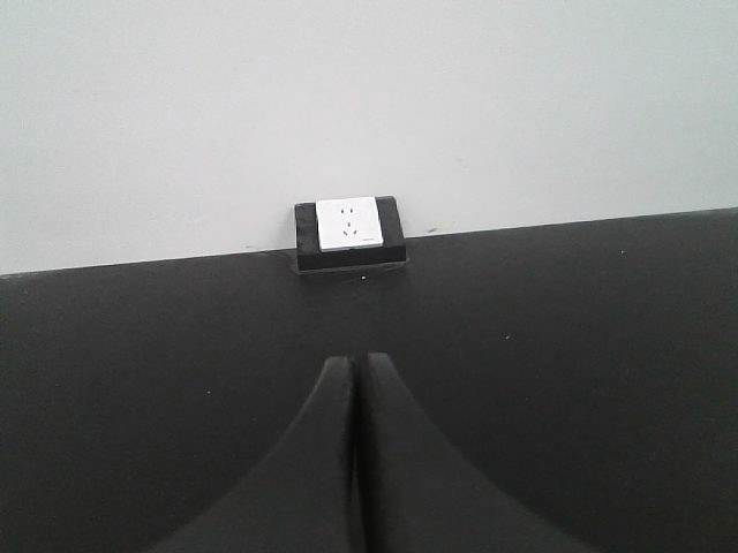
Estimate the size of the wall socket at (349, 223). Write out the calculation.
Real span ≈ 8.1 cm
Endpoints: (318, 226), (378, 221)
Span in pixels = √((378 − 318)² + (226 − 221)²) = 60 px
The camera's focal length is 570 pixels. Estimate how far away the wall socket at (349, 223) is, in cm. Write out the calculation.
Depth = focal length × real span ÷ span in pixels = 570 × 8.1 ÷ 60 = 77.0 cm
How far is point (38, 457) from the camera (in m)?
0.438
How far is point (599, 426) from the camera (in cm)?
43.3
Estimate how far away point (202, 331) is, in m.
0.611
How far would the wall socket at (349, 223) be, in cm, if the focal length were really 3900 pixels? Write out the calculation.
Depth = focal length × real span ÷ span in pixels = 3900 × 8.1 ÷ 60 = 526.5 cm
